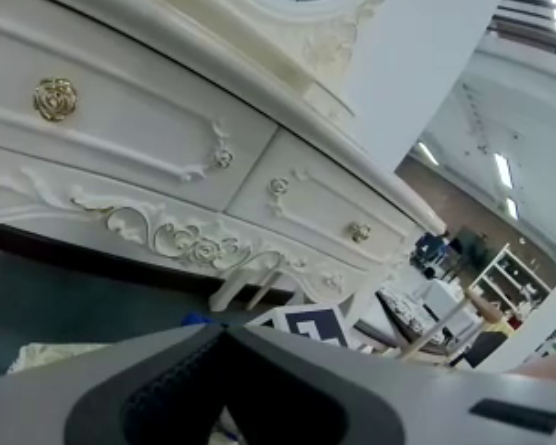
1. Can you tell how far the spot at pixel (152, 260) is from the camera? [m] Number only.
0.858
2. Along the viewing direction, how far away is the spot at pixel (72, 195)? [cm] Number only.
20.1
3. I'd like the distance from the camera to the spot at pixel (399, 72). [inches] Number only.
31.0
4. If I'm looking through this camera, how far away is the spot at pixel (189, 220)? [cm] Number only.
28.9
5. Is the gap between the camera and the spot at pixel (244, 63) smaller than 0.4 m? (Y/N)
Y
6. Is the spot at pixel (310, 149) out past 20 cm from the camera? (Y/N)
Y
